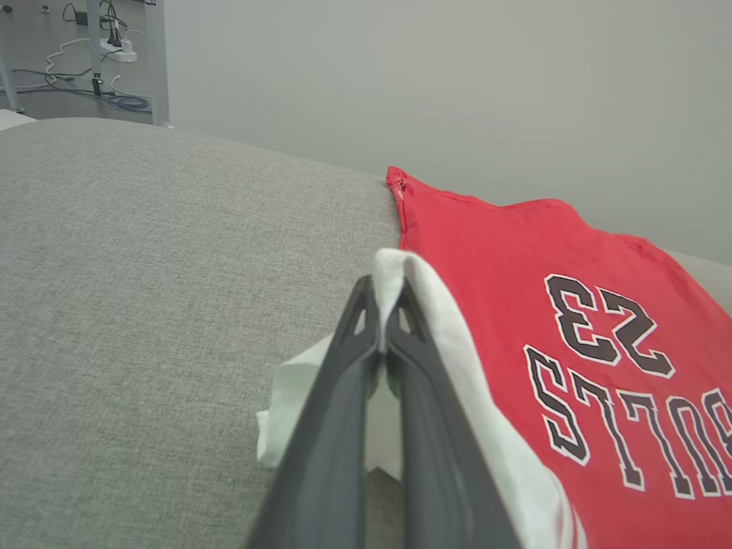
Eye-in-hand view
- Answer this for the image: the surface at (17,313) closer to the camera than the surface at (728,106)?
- Yes.
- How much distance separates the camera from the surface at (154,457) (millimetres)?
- 150 millimeters.
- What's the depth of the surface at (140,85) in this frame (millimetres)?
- 1349 millimeters.
